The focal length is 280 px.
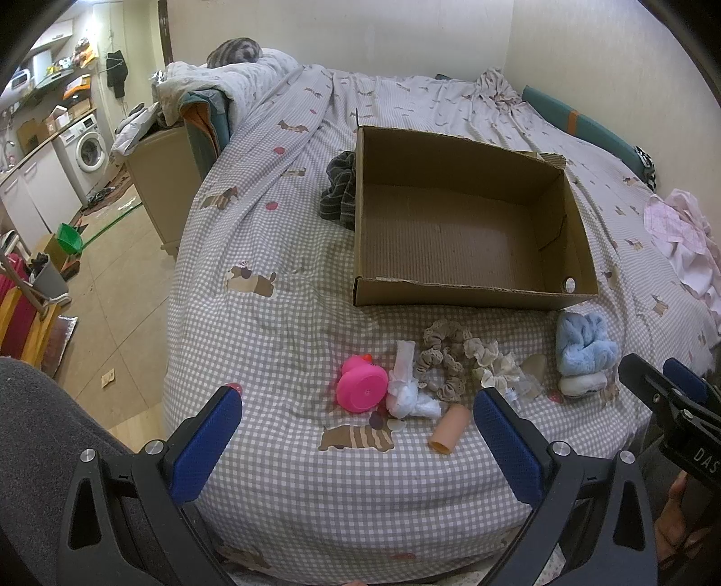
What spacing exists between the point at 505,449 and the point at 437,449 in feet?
0.483

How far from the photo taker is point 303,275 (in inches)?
13.12

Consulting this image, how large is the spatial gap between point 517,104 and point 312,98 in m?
1.195

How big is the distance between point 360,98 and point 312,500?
43.73 inches

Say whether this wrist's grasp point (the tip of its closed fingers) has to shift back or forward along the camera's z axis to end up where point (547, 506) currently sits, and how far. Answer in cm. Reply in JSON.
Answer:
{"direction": "back", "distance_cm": 9.0}

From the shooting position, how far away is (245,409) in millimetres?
226

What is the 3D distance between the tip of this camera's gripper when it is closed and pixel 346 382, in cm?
9.5

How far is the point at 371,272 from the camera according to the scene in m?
0.323

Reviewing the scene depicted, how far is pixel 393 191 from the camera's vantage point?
357 mm

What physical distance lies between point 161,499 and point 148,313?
1.170m

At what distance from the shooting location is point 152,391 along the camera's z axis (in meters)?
0.753

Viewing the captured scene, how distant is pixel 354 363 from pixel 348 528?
0.468 ft

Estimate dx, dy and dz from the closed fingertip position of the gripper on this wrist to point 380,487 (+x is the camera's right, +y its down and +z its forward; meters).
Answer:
(0.017, 0.102, 0.048)

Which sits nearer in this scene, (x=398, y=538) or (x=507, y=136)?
(x=398, y=538)

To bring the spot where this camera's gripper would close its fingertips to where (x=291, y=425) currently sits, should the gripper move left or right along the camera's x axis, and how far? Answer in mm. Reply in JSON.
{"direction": "left", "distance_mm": 57}

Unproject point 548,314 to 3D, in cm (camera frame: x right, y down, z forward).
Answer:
(23.8, 1.0, 28.6)

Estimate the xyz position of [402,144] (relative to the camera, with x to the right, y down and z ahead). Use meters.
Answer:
(0.053, -0.189, 0.282)

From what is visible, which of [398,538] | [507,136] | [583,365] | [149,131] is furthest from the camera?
[507,136]

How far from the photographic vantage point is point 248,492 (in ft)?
0.570

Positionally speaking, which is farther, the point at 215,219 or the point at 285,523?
the point at 215,219

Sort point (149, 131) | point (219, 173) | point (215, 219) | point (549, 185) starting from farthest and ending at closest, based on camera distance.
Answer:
point (149, 131), point (219, 173), point (215, 219), point (549, 185)

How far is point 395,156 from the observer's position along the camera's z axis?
30.2cm

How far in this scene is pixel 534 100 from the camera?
98.7 cm

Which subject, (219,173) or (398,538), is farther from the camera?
(219,173)

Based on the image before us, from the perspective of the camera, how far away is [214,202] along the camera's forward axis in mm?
409

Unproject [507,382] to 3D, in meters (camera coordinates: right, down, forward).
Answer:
(0.136, 0.069, 0.219)

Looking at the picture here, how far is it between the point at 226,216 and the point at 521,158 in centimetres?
43.7
